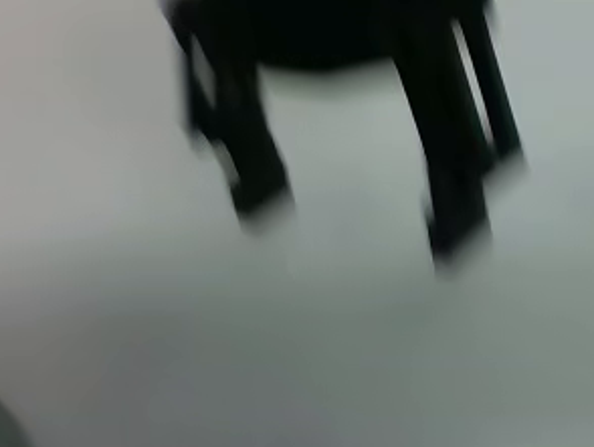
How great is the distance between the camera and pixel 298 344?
0.377 meters

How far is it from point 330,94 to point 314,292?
0.075 m

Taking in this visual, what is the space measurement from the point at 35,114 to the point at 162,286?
0.292 feet

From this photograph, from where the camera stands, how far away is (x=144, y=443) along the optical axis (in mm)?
371

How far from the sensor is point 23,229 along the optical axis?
16.51 inches

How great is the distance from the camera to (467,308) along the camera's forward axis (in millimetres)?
372

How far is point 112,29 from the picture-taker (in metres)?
0.455

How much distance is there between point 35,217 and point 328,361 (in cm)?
11.7

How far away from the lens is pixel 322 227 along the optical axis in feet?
1.301

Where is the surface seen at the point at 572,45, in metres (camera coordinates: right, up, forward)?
(0.092, 0.059, 0.412)

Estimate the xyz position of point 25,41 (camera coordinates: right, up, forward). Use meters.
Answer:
(-0.099, 0.066, 0.461)

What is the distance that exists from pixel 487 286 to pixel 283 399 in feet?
0.234

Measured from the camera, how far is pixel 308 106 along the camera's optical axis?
0.421 m

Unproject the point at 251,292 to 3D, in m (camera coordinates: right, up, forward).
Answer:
(-0.014, -0.022, 0.390)

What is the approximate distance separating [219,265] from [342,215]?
0.141 ft

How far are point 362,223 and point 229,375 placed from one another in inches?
2.56

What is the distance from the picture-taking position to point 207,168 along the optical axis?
1.366 ft

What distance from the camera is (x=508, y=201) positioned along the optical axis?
1.270 ft
